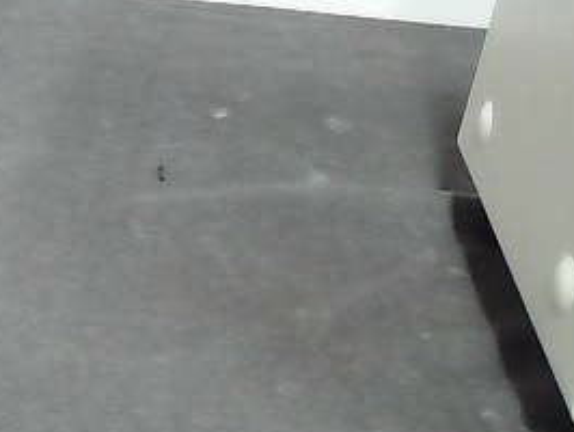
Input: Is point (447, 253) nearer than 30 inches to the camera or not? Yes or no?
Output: Yes.
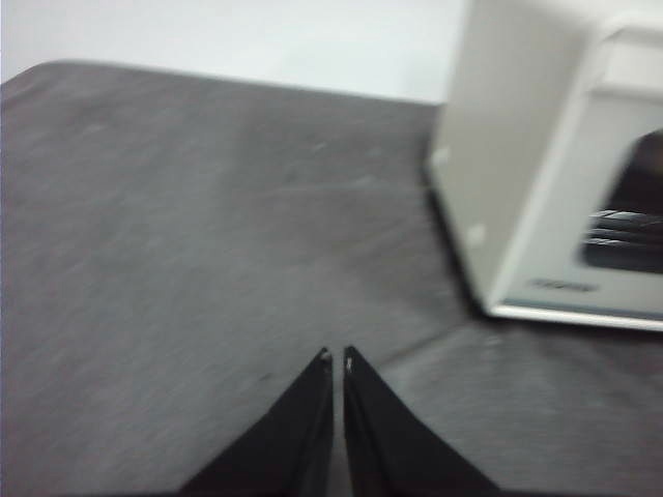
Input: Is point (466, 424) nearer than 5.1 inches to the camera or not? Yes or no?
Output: No.
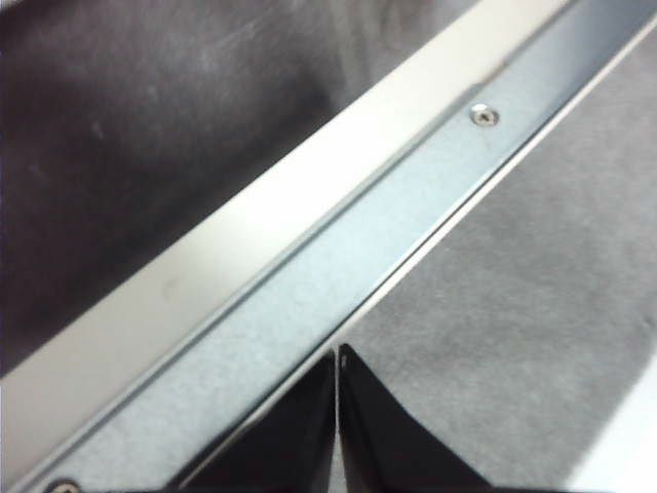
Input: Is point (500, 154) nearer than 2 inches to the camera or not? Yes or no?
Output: No.
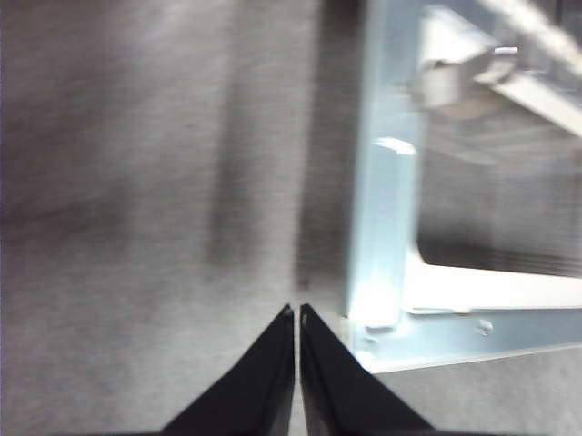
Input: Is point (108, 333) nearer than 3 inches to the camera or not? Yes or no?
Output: No.
